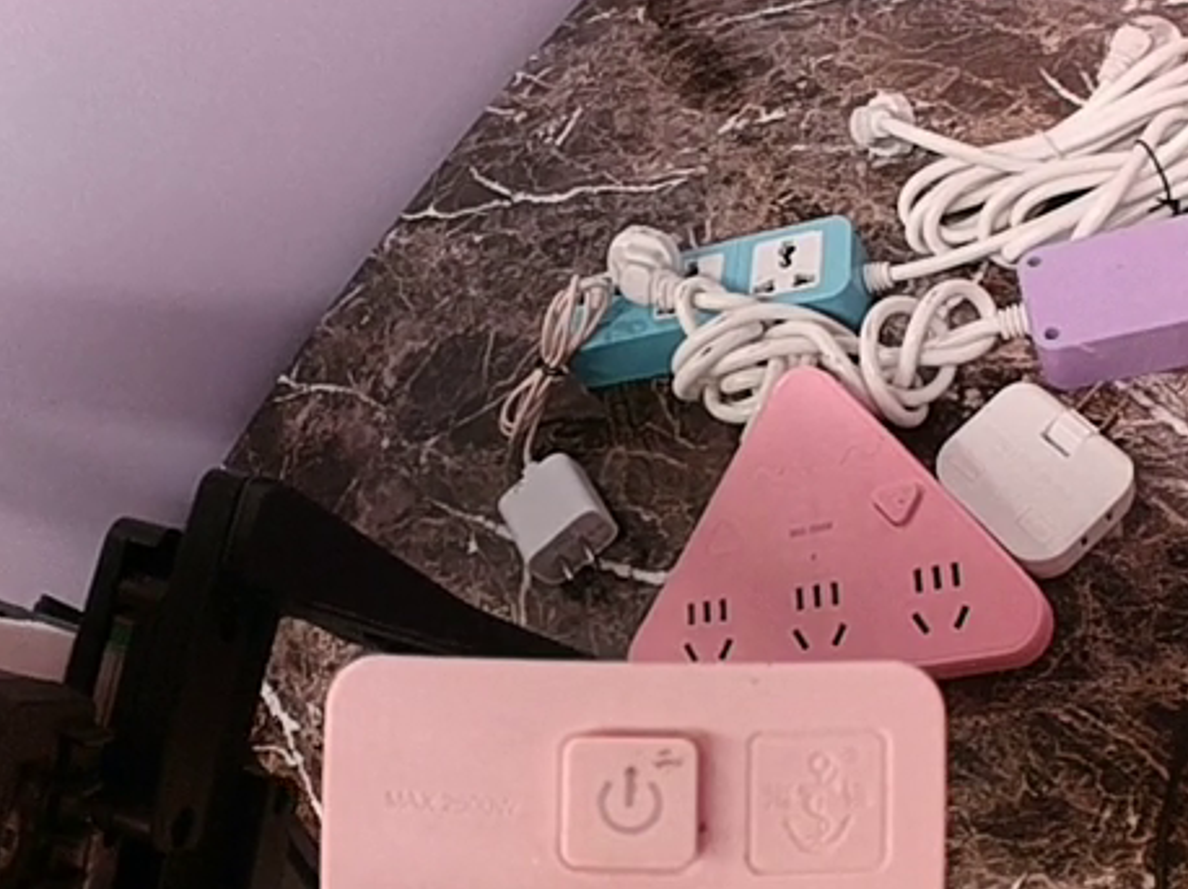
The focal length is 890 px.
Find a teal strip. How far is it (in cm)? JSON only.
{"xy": [844, 270], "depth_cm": 35.9}
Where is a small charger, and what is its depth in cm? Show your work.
Position in the image: (558, 514)
Edges: (525, 469), (584, 567)
Apparent size = √((584 - 525)² + (567 - 469)²) = 114 px
Actual size ≈ 5.3 cm
Depth = focal length · actual size / apparent size = 890 · 5.3 / 114 = 41.4 cm
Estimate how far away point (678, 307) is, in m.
0.364
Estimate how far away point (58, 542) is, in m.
0.594
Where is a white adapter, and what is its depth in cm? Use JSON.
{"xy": [1036, 475], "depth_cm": 29.0}
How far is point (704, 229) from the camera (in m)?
0.467
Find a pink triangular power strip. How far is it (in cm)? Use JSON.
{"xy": [836, 537], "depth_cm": 29.7}
